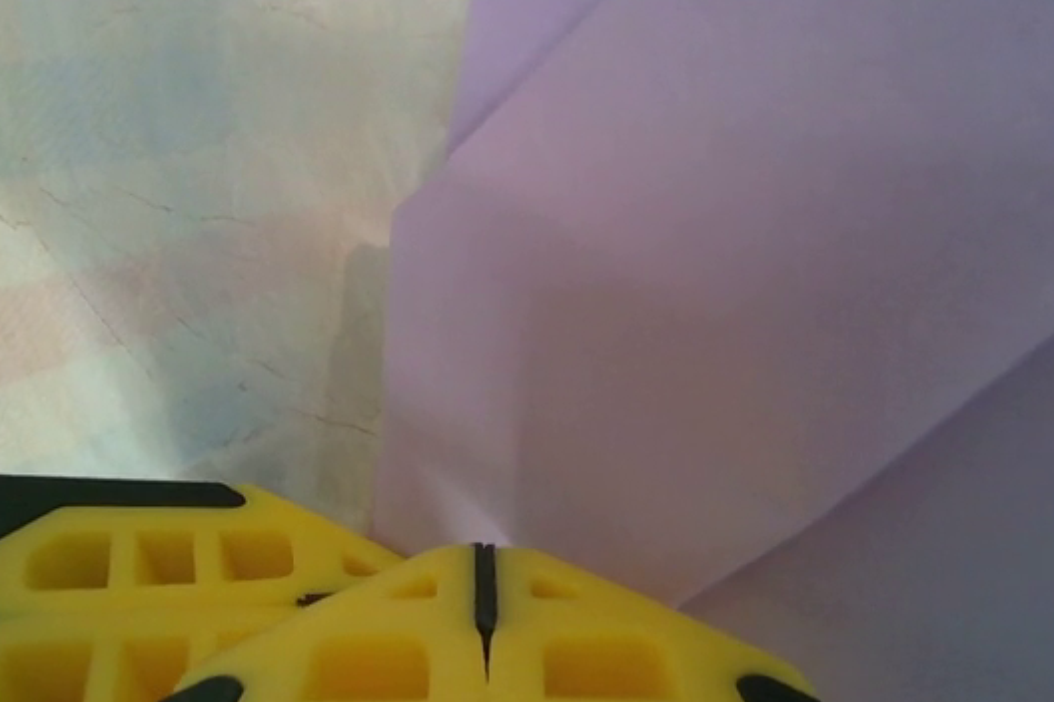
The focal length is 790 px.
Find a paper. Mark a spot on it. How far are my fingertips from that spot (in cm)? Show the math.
Where the fingertips would meet: at (488, 591), depth ≈ 9.3 cm
Paper: at (801, 188), depth ≈ 6.7 cm
Forward = object depth - fingertip depth = 6.7 - 9.3 = -2.6 cm
Right of the fingertips ≈ 2.6 cm
Down from the fingertips ≈ -4.4 cm
Straight-line distance = √(forward² + right² + down²) = √((-2.6)² + 2.6² + (-4.4)²) = 5.7 cm
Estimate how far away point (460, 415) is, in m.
0.105
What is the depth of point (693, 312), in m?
0.077
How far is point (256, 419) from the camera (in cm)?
14.4
